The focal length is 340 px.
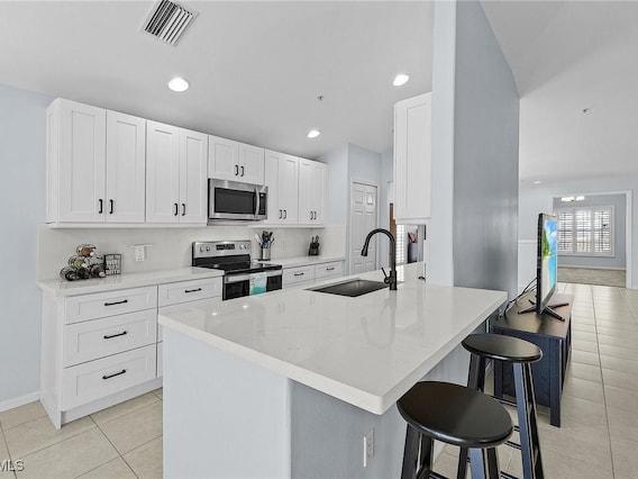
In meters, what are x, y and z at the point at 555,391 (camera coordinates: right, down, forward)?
(1.51, 0.97, 2.23)

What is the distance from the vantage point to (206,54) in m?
2.56

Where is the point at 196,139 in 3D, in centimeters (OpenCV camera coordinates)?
(-119, -96, 324)

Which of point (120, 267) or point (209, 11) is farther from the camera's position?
point (120, 267)

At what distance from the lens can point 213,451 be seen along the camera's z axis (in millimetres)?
1149

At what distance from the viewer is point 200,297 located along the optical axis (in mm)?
2998

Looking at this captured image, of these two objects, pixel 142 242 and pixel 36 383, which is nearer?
pixel 36 383

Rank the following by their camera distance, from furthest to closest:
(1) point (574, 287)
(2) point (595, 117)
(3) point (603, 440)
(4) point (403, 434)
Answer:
(1) point (574, 287) > (2) point (595, 117) > (3) point (603, 440) > (4) point (403, 434)

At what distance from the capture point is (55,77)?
237 centimetres

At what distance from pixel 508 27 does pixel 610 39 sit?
94 cm

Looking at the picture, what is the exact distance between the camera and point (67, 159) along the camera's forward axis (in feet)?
7.86

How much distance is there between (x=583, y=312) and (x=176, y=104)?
6259 mm

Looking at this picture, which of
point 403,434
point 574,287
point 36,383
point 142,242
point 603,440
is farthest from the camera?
point 574,287

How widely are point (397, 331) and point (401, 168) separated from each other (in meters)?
1.56

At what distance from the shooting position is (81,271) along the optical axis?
2575mm

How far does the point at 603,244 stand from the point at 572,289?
16.5 feet

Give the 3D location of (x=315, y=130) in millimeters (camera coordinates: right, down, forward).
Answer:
(-54, -1360, 4255)

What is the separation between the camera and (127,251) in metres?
3.03

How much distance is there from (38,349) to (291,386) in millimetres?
2650

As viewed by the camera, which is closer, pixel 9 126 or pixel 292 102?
pixel 9 126

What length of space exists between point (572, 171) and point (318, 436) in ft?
26.2

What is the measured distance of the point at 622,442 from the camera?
2070 mm

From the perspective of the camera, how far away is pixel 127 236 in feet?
9.96
